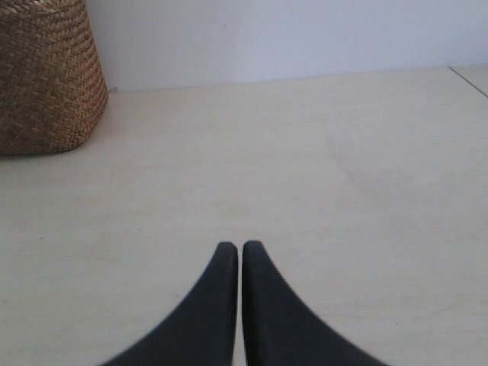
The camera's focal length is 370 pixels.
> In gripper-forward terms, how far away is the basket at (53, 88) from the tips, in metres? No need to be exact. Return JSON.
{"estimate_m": 0.37}
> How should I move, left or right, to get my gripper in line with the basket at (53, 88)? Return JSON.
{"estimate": "left"}
